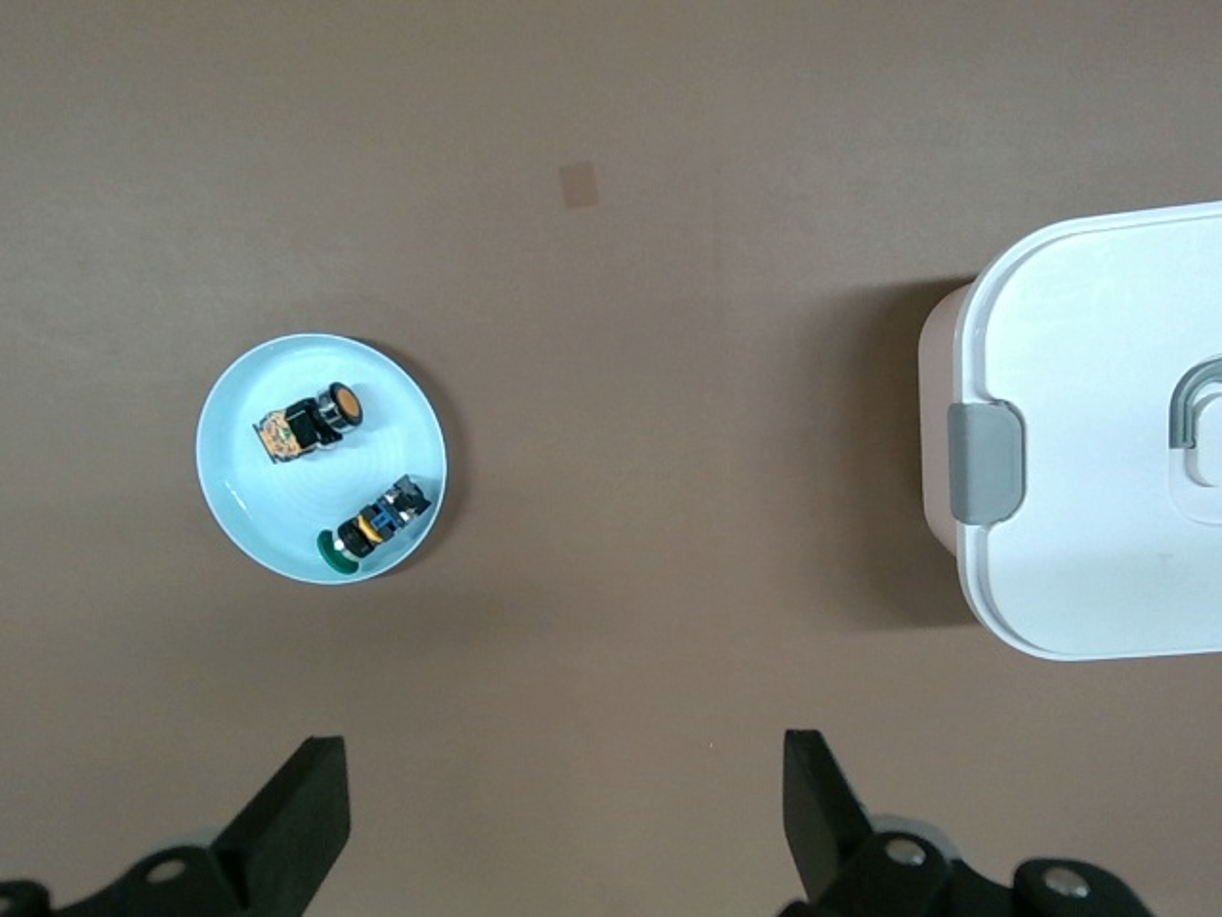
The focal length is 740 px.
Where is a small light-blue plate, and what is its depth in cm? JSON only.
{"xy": [251, 486], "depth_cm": 55.7}
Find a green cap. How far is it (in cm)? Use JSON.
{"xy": [377, 528], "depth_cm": 52.4}
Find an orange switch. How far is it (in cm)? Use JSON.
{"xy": [316, 421], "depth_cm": 51.8}
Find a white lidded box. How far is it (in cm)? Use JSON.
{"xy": [1096, 442], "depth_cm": 38.0}
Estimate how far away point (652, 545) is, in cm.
55.6
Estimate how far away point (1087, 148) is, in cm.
50.1
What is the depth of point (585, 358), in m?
0.536
